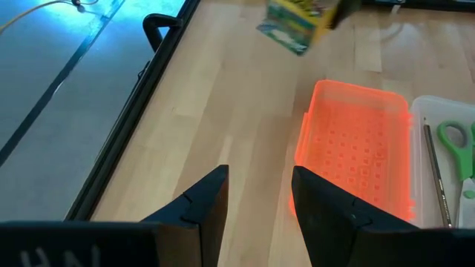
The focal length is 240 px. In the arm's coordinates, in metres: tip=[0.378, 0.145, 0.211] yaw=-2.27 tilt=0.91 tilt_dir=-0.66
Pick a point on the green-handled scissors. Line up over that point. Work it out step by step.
Green-handled scissors: at (462, 152)
Going straight down, the gripper lands at: (258, 245)
Offset right in the image ≈ 0.278 m
Offset up in the image ≈ 0.109 m
Image right, in the arm's axes = (cos(yaw), sin(yaw)) = (cos(-2.27), sin(-2.27)) = (-0.644, -0.765)
Image up, in the arm's axes = (-sin(yaw), cos(yaw)) = (0.765, -0.644)
Move = offset right × image right + offset up × image up = 0.278 × (-0.644, -0.765) + 0.109 × (0.765, -0.644) = (-0.096, -0.283) m
Goal = tip + move = (0.378, 0.145) + (-0.096, -0.283) = (0.282, -0.138) m
Distance to move = √((-0.096)² + (-0.283)²) = 0.299 m
Lined up to begin with (within 0.02 m)? 0.299 ≥ 0.02, so no
